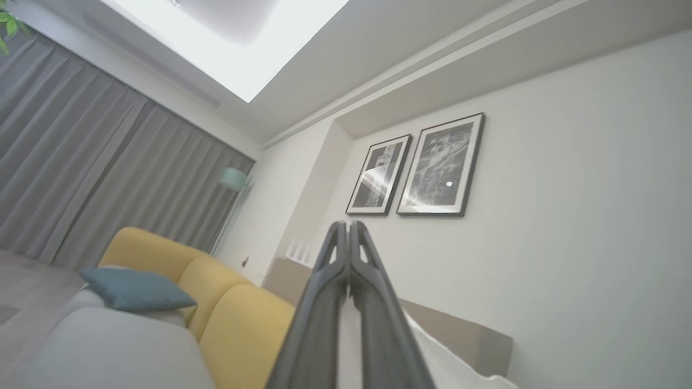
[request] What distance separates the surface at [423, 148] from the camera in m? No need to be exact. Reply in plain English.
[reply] As far as I can tell, the surface at [423, 148] is 1.7 m from the camera.
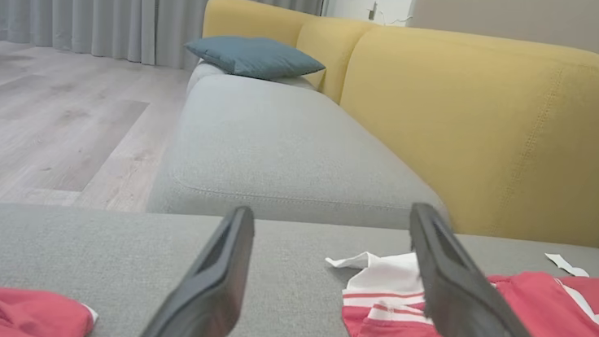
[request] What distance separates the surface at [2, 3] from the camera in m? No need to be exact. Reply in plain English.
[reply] As far as I can tell, the surface at [2, 3] is 3.3 m from the camera.
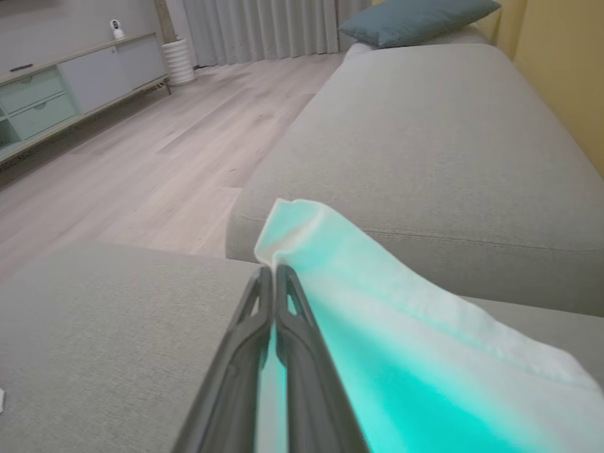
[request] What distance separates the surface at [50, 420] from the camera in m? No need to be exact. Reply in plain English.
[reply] As far as I can tell, the surface at [50, 420] is 0.2 m from the camera.
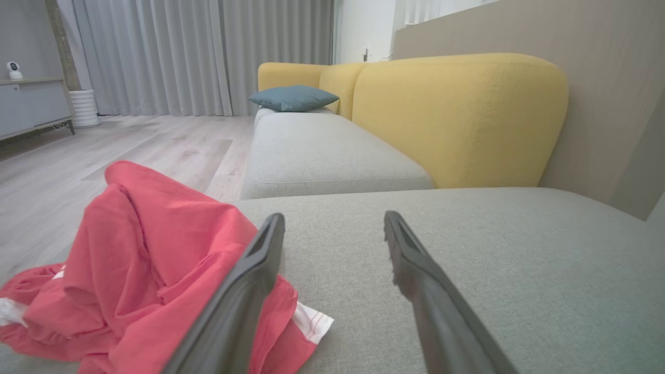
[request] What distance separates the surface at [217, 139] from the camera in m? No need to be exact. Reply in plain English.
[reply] As far as I can tell, the surface at [217, 139] is 2.3 m from the camera.
